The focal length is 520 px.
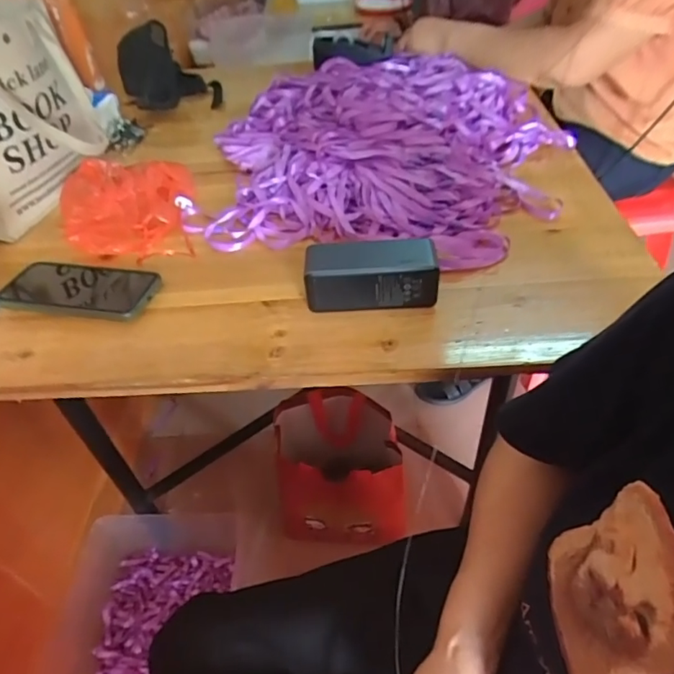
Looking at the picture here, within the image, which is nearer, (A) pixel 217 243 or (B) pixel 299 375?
(B) pixel 299 375

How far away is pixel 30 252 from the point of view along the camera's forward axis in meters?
0.65

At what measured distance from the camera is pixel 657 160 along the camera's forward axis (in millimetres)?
1028

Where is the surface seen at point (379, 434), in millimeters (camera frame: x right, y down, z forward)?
(89, 203, 1082)

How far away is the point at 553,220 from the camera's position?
24.50 inches

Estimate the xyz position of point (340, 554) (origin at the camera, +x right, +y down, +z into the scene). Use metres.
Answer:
(0.007, 0.463, 1.109)

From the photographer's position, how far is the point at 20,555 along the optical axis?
0.89 m

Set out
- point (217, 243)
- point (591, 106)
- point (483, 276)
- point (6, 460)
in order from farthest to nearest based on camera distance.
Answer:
point (591, 106) → point (6, 460) → point (217, 243) → point (483, 276)

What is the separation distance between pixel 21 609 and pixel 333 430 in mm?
616

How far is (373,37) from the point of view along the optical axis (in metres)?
1.77

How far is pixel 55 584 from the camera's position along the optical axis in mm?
954

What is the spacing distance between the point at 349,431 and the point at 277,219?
21.63 inches

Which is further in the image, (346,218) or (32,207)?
(32,207)

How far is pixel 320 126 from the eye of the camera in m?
0.73

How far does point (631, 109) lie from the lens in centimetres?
102.3

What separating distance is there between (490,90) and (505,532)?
0.65 metres

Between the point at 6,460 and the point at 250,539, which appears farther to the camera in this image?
the point at 250,539

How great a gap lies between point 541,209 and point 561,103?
1.725 feet

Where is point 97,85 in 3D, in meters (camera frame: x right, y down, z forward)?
(-0.430, -0.452, 0.935)

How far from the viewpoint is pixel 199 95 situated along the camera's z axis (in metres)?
1.01

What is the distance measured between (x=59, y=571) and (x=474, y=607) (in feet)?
2.91

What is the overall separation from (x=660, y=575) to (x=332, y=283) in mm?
343

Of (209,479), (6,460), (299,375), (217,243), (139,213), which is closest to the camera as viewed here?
(299,375)
